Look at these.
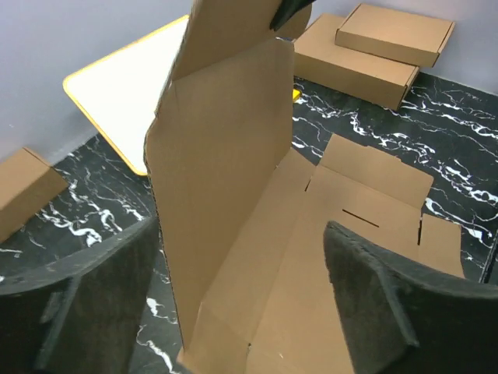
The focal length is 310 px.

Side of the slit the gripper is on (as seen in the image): left
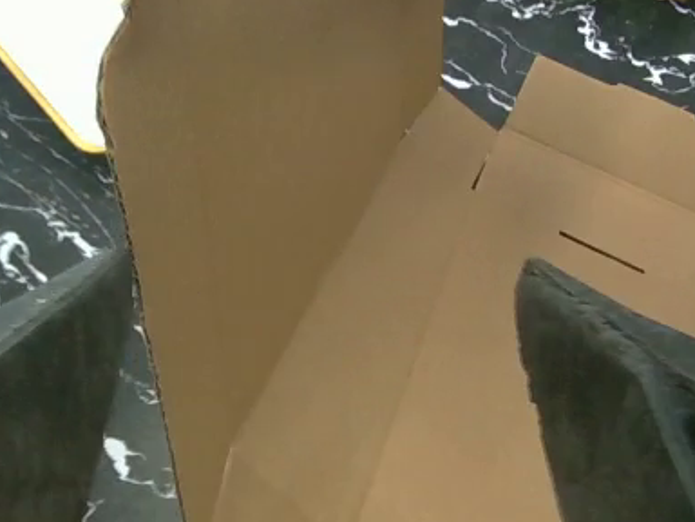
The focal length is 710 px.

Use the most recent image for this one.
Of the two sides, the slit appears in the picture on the right.
